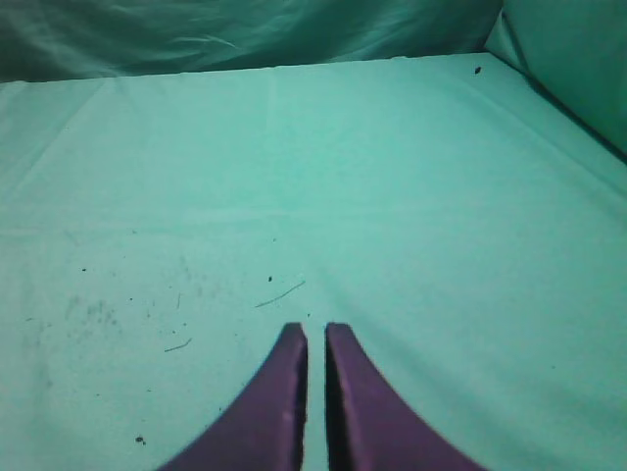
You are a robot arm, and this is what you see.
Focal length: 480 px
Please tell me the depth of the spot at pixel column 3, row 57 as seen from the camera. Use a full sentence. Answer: The estimated depth of the spot at pixel column 3, row 57 from the camera is 69.3 centimetres.
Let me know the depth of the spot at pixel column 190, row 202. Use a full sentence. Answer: The spot at pixel column 190, row 202 is at a depth of 40.8 centimetres.
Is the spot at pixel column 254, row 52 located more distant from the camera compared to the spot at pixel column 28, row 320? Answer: yes
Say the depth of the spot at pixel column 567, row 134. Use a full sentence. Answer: From where the picture was taken, the spot at pixel column 567, row 134 is about 46.0 centimetres away.
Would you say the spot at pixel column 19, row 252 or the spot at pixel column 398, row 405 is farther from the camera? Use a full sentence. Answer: Depth comparison of the spot at pixel column 19, row 252 and the spot at pixel column 398, row 405: the farther is the spot at pixel column 19, row 252.
